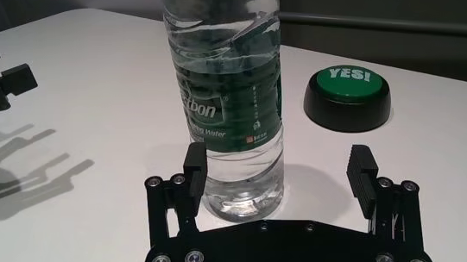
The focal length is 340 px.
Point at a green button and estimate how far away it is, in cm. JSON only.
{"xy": [344, 82], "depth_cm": 33.1}
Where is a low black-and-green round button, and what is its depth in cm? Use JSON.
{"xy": [346, 99], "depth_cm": 31.5}
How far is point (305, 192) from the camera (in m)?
0.266
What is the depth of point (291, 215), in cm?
24.7
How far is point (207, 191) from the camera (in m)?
0.243
